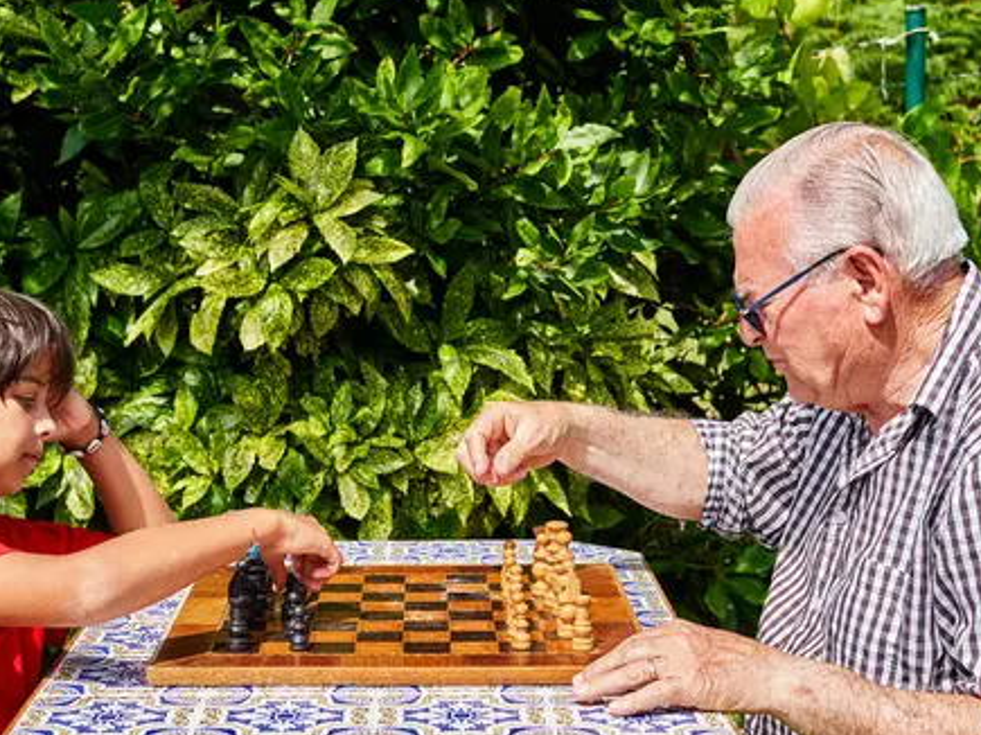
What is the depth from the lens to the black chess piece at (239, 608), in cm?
301.2
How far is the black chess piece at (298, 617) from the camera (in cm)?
302.1
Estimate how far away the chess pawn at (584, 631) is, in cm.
297.5
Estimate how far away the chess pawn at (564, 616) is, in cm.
303.1
